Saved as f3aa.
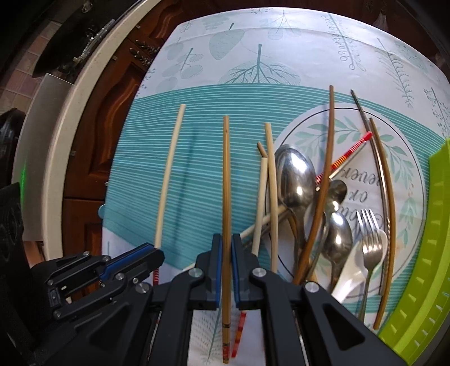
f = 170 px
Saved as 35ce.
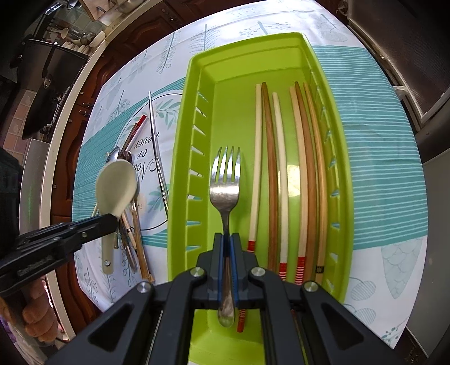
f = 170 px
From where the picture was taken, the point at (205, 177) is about 15.2 centimeters away.
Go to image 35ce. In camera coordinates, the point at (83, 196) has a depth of 29.6 centimeters.
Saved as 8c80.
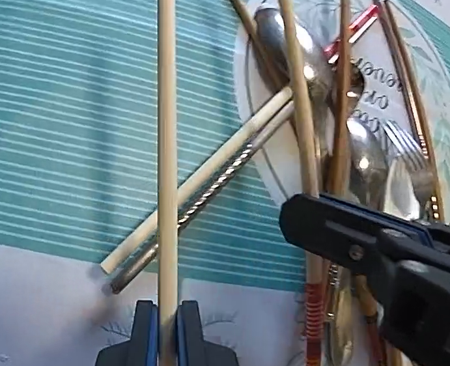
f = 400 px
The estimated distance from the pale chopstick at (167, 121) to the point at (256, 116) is 6.9 centimeters.
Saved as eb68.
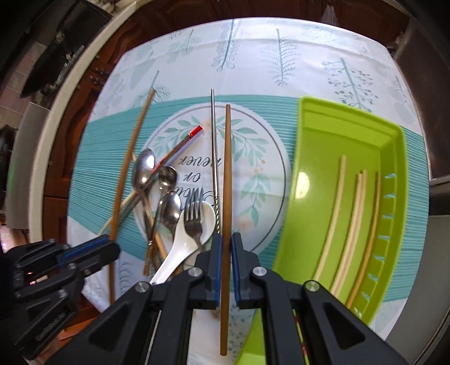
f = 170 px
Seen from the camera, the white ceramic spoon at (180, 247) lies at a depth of 17.5 centimeters.
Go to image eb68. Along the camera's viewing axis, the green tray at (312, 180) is 15.5 centimeters out.
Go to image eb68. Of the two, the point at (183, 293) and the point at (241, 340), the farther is the point at (241, 340).
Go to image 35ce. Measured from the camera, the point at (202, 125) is 15.1 centimeters away.
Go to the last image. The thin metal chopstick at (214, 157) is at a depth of 18.5 centimeters.
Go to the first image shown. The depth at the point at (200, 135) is 18.7 centimeters.
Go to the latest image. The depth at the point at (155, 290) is 7.0 centimeters.
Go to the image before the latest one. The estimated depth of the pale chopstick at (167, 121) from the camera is 12.9 centimeters.
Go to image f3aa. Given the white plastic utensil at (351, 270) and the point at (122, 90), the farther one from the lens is the point at (122, 90).
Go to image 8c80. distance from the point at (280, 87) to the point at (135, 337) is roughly 14.7 centimeters
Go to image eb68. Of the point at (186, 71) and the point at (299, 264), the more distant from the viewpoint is the point at (186, 71).
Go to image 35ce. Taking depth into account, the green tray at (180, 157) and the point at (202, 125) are 4.6 centimeters apart.
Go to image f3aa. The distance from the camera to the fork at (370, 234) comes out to 11.4 centimeters.
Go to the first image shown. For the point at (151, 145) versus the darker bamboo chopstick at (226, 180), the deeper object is the point at (151, 145).
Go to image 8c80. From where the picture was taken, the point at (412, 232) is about 11.9 centimeters away.
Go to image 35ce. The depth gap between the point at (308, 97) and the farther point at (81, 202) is 17.5 centimeters.
